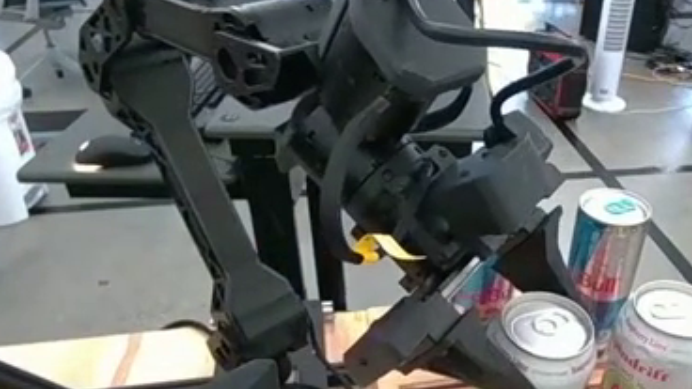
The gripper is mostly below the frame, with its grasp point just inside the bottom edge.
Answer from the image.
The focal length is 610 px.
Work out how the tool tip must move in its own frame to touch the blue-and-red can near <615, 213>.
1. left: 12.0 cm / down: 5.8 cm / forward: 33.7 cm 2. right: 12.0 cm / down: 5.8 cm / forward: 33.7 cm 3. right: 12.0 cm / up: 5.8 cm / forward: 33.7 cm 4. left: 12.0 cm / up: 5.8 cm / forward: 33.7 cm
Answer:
2. right: 12.0 cm / down: 5.8 cm / forward: 33.7 cm
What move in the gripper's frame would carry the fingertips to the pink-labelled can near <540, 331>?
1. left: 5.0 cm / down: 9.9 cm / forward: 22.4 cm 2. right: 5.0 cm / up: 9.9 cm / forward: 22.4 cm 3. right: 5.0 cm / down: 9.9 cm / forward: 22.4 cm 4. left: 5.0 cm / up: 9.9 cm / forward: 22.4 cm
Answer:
3. right: 5.0 cm / down: 9.9 cm / forward: 22.4 cm
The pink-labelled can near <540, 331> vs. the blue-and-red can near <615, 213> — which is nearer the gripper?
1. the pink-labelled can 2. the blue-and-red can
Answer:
1. the pink-labelled can
